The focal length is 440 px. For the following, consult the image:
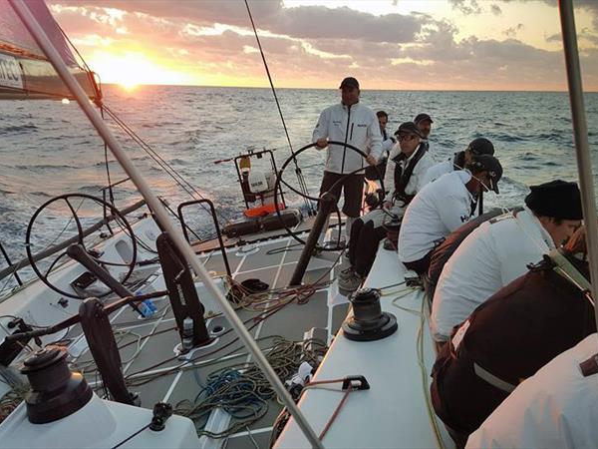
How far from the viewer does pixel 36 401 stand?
4.44 ft

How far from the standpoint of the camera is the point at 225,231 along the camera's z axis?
594cm

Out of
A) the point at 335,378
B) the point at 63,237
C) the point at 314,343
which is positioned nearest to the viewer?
the point at 335,378

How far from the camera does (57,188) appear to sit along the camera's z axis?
10.8 metres

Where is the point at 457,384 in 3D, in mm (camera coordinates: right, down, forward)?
(481, 483, 1305)

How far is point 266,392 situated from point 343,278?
3.94 ft

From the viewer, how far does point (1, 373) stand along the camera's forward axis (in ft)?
8.56

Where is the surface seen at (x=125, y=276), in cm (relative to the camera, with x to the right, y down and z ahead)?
(-154, 47, 397)

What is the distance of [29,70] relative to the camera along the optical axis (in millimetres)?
2442

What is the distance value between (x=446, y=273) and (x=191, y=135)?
21.0m

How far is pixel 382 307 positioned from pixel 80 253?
2020 millimetres

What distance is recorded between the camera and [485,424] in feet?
3.05

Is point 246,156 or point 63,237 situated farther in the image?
point 63,237

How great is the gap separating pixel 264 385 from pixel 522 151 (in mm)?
11787

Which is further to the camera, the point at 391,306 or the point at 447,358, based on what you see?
the point at 391,306

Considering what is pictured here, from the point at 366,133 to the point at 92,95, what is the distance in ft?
8.32

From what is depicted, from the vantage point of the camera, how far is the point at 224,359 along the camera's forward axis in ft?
9.51

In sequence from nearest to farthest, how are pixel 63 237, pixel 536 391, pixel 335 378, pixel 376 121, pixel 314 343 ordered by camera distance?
pixel 536 391 → pixel 335 378 → pixel 314 343 → pixel 376 121 → pixel 63 237

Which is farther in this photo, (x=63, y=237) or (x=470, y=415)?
(x=63, y=237)

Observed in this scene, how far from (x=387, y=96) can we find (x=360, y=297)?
6483 cm

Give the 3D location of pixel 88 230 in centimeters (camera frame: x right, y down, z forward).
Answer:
(-209, 6, 444)

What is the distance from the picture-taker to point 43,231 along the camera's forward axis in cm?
726

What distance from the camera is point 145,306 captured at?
3.66 m
